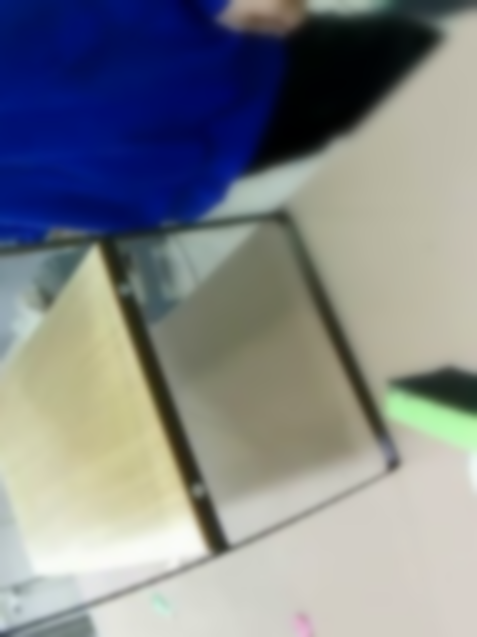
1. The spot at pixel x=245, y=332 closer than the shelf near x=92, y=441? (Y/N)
N
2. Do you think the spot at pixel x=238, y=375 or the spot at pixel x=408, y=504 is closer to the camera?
the spot at pixel x=408, y=504
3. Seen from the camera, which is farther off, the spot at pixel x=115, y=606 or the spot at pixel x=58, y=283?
the spot at pixel x=58, y=283
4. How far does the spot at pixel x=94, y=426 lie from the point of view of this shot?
roughly 46.9cm
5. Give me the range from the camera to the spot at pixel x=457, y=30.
roughly 35.9cm
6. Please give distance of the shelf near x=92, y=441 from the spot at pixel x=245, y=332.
roughly 17.1cm
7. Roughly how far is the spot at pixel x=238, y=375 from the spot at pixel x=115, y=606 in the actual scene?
roughly 55.3cm
